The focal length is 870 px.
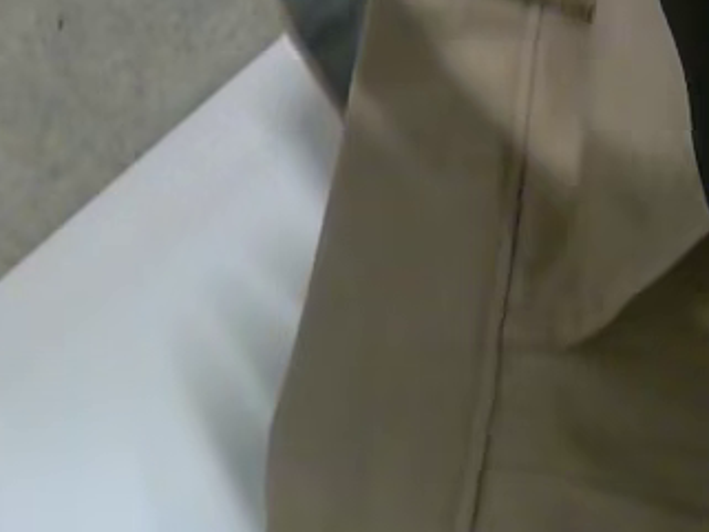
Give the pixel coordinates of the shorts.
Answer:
(489, 363)

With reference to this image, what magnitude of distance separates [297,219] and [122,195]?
21.2 cm

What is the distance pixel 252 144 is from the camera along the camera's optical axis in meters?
0.444

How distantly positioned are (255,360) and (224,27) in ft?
1.091

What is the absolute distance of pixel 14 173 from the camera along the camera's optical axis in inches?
20.81

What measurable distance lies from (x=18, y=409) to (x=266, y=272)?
13.2cm

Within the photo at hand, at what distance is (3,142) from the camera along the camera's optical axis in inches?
20.47

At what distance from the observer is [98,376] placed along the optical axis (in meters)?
0.344

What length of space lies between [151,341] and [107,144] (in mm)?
248

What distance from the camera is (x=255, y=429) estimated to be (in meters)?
0.253

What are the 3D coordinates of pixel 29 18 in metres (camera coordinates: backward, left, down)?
(-0.502, 0.198, -0.150)

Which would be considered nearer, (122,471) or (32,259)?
(122,471)

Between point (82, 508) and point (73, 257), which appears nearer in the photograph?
point (82, 508)

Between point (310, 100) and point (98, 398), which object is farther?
point (310, 100)

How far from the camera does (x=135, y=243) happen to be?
17.06 inches

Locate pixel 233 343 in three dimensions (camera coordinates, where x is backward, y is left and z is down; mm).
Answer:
(-297, 42, 26)

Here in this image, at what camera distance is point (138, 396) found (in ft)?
1.018

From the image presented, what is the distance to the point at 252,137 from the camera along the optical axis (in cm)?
45.1
